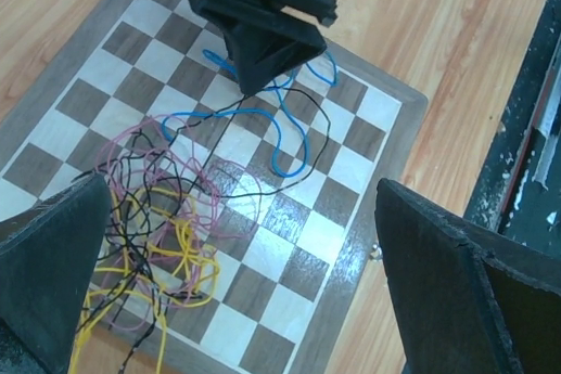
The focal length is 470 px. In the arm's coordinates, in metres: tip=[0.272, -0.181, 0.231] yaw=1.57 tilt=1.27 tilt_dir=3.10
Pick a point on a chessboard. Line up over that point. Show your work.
Chessboard: pixel (131, 72)
Spot straight below the gripper: (200, 260)
Error right in the image ~ -0.060 m
Error up in the image ~ 0.142 m
Image right, in the arm's axes = (cos(yaw), sin(yaw)) = (cos(1.57), sin(1.57)) = (0.001, 1.000)
Image up, in the arm's axes = (-sin(yaw), cos(yaw)) = (-1.000, 0.001)
Move = error right * image right + error up * image up = -0.060 * (0.001, 1.000) + 0.142 * (-1.000, 0.001) = (-0.142, -0.060) m
Target = tip + move = (0.272, -0.181) + (-0.142, -0.060) = (0.130, -0.241) m
Distance to move = sqrt((-0.142)**2 + (-0.060)**2) = 0.154 m
Lined up already (within 0.02 m)? 0.154 >= 0.02, so no
